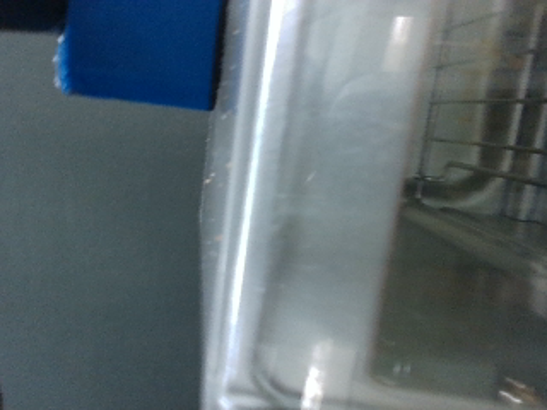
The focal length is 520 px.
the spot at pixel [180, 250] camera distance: 49.7 cm
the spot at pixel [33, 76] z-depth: 42.6 cm
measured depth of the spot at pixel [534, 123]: 28.0 cm
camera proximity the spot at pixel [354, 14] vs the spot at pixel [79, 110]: the spot at pixel [354, 14]
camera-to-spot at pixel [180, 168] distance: 46.0 cm
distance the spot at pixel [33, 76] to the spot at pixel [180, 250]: 19.4 cm
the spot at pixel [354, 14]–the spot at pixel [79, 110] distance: 40.9 cm
